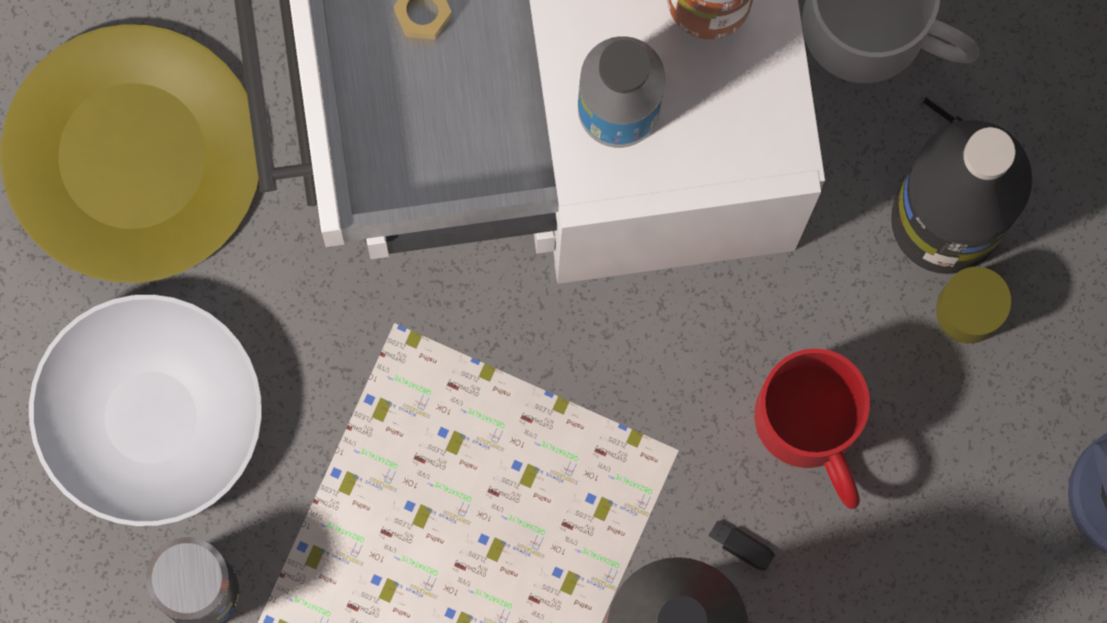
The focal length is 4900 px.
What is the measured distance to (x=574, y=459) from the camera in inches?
129.84

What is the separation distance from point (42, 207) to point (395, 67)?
310 millimetres

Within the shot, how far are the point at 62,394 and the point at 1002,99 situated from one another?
66.6cm

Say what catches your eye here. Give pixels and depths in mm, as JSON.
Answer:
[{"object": "bottle", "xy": [620, 92], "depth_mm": 2894}, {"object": "bowl", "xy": [144, 410], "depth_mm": 3295}]

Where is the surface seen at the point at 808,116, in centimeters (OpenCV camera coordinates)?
(15.8, -12.1, 304.4)

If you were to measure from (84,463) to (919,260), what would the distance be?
0.576 metres

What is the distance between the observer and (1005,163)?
3020mm

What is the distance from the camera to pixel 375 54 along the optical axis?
313.3cm

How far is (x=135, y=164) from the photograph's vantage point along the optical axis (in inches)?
130.51

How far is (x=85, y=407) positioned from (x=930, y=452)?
56.9 centimetres

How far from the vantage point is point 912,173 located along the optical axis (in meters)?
3.146

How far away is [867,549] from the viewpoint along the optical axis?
3293 mm

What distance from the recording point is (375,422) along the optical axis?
10.826ft

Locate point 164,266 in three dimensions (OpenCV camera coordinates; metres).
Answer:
(-0.261, -0.030, 3.296)

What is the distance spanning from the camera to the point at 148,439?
3.293 meters
